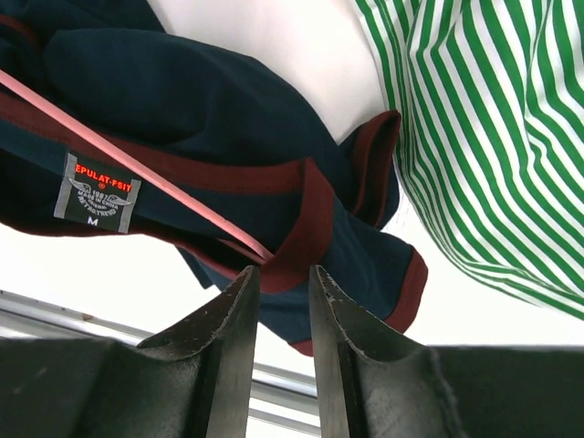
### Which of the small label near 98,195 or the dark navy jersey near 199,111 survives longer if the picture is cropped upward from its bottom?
the dark navy jersey

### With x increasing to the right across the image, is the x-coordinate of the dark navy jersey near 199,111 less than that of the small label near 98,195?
no

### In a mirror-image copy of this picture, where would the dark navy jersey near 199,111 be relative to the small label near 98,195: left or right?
left

